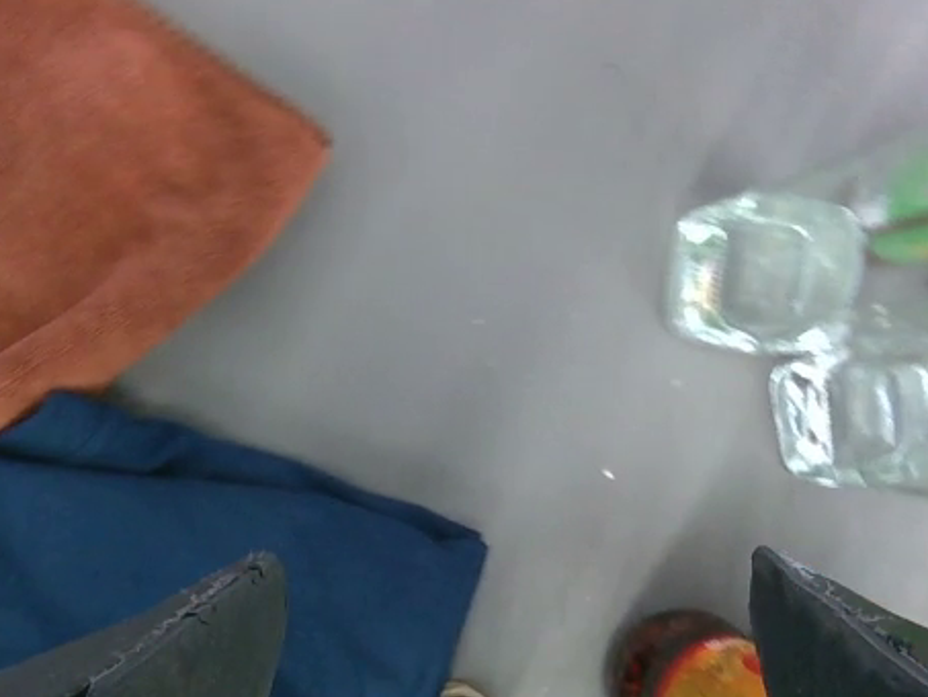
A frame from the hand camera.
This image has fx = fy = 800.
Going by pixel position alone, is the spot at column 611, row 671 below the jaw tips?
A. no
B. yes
B
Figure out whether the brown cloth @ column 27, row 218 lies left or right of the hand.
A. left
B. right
A
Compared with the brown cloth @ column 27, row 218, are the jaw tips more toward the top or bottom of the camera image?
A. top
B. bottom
B
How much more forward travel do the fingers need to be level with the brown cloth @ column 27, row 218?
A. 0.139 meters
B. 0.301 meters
A
